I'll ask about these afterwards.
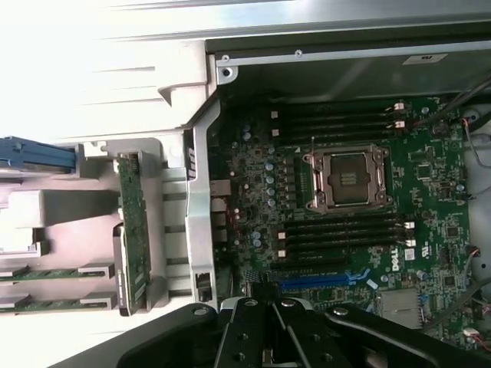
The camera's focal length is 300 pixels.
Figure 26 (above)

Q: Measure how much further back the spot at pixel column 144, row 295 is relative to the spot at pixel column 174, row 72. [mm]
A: 122 mm
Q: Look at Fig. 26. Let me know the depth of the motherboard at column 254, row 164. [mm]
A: 354 mm
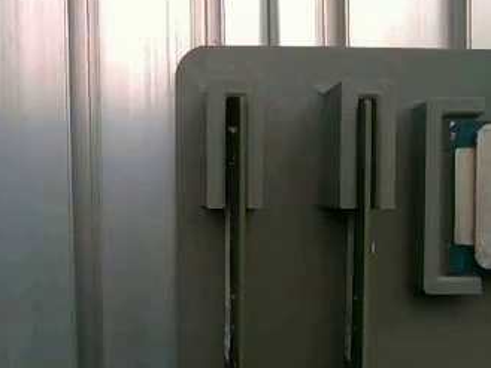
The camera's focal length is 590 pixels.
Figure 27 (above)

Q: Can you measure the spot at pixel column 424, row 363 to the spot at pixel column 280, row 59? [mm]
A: 105 mm
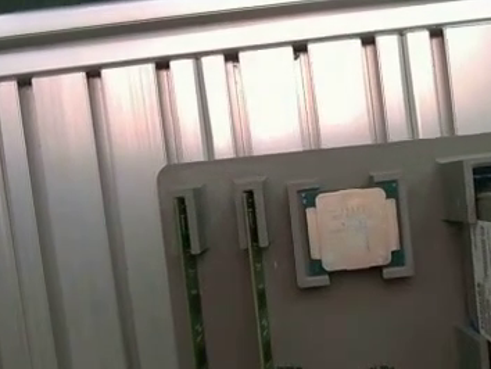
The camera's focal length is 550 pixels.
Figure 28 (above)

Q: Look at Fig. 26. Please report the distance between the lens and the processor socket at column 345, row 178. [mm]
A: 353 mm
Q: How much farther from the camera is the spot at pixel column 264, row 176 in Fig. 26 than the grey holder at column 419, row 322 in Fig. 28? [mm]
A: 54 mm
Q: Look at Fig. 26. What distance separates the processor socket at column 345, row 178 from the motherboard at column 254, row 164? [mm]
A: 108 mm
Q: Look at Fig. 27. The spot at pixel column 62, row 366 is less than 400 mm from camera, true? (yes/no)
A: Yes
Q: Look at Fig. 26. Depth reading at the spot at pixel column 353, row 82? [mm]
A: 298 mm
